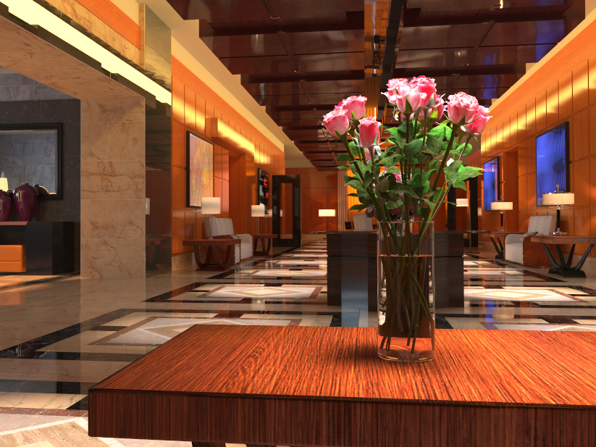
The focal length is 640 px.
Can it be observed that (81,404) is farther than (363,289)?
No

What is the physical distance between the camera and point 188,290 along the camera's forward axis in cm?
787

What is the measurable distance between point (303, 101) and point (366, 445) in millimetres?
12270

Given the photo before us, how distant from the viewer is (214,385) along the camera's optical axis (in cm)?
113

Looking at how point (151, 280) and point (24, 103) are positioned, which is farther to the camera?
point (24, 103)

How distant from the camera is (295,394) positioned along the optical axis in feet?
3.53

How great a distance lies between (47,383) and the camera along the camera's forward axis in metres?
3.26

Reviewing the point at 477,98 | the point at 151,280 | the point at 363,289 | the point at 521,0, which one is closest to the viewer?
the point at 363,289

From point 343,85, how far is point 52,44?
5.95 metres

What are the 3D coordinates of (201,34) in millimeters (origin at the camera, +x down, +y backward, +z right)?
(-2496, -8380, -1272)

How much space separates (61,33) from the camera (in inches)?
273

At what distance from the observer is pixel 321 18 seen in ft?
26.2

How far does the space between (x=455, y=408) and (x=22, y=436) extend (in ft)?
6.57

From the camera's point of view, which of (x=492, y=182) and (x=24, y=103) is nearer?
(x=24, y=103)

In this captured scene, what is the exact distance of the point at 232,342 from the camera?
1541 millimetres

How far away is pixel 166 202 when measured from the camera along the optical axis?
10699 millimetres

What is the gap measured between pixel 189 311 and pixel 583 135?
779cm

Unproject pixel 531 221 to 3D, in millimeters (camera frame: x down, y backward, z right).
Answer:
(-46, -13048, 4650)

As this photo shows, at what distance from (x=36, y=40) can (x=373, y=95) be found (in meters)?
11.6

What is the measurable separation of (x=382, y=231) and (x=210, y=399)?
1.65 feet

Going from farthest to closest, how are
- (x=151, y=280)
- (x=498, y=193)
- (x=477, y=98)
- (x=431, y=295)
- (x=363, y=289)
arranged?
(x=498, y=193), (x=477, y=98), (x=151, y=280), (x=363, y=289), (x=431, y=295)

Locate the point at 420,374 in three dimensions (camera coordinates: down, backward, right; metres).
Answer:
(0.28, -1.23, 0.23)

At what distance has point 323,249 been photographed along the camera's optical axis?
65.3 feet
